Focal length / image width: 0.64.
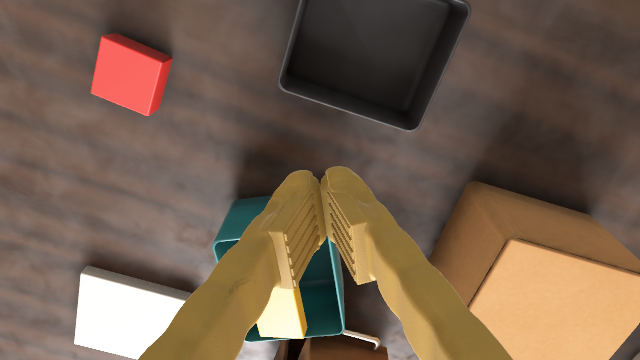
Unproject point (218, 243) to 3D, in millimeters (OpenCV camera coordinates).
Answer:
(-105, 66, 428)

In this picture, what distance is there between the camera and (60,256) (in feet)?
1.762

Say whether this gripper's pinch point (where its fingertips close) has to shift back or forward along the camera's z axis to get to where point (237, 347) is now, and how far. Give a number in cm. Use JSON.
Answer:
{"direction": "back", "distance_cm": 6.0}

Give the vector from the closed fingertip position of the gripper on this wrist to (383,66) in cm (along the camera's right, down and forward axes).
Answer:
(6.3, -12.4, 24.4)

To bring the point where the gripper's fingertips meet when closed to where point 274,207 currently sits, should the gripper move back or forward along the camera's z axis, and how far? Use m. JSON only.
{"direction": "back", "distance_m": 0.022}

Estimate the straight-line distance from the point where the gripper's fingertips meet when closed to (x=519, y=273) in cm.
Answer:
27.5

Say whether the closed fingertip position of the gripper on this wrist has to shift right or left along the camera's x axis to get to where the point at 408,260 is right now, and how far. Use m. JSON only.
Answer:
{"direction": "right", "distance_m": 0.023}

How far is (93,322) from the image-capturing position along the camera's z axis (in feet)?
1.838

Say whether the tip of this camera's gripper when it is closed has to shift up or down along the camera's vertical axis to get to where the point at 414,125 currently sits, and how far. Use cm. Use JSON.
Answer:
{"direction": "up", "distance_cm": 6.1}

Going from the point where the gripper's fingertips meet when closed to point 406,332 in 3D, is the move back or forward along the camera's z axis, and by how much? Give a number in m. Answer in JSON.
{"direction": "back", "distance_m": 0.063}

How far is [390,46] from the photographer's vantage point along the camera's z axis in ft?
1.352

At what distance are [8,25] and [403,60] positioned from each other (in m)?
0.399

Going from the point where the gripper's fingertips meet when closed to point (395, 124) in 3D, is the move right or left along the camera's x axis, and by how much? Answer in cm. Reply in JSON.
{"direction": "right", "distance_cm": 6.9}

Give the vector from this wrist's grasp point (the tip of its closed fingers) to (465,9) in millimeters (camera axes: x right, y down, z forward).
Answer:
(121, -153, 173)

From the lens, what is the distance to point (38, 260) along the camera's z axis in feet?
1.774

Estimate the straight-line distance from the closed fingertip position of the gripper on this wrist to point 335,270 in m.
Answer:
0.261

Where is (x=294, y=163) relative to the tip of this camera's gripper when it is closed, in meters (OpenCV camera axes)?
(-0.031, -0.028, 0.295)

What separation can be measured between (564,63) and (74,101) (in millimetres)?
514

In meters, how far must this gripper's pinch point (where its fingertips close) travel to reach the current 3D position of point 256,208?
0.294

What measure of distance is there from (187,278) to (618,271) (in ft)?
1.567
